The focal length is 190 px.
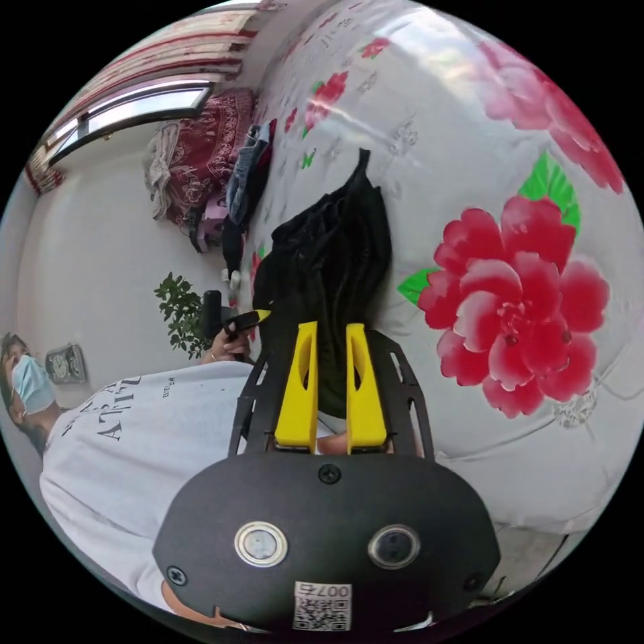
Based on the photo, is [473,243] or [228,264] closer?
[473,243]

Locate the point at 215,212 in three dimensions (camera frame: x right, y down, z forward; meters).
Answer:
(-0.589, -0.636, 0.813)

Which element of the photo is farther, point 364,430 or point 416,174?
point 416,174

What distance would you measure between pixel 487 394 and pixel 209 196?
1256mm

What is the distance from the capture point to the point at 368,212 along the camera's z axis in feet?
0.442

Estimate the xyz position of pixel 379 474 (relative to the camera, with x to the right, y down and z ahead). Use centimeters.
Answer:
(1.6, 4.1, 4.3)

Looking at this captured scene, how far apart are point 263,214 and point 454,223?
52.1 cm

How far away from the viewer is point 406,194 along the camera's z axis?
118mm

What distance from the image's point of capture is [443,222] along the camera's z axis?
0.100 meters

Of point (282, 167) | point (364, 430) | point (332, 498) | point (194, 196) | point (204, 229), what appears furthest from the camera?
point (204, 229)

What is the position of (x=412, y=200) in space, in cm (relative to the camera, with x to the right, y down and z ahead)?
(6.8, -9.8, 11.5)

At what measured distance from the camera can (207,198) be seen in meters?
0.770

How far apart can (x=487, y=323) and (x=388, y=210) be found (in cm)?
11.6

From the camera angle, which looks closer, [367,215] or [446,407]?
[446,407]

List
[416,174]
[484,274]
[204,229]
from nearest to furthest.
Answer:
[484,274] < [416,174] < [204,229]

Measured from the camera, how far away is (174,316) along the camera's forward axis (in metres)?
0.794

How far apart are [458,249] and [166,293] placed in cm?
106.0

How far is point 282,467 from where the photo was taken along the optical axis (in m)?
0.045

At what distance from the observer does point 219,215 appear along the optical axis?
0.823m

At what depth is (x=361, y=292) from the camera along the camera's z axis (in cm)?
15.0

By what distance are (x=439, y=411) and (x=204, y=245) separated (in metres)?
1.358

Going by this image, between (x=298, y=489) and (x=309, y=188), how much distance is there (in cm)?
32.7

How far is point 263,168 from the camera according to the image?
16.35 inches
